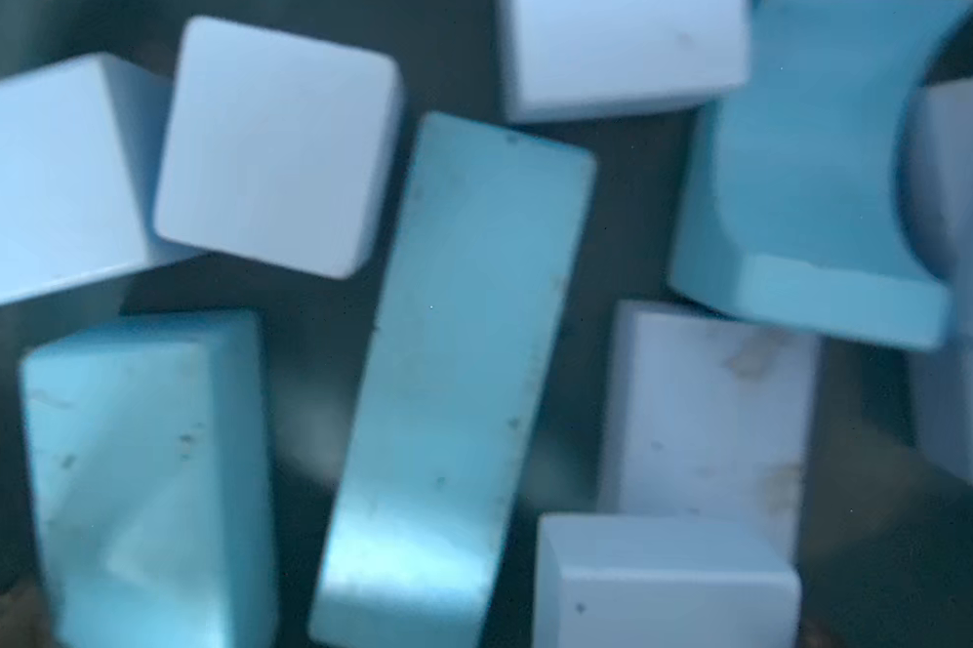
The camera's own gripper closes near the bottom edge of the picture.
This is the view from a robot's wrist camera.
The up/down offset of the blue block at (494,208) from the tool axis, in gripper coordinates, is 0.045 m up.
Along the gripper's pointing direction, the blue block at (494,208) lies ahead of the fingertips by 0.036 m.
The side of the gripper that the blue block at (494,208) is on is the right.
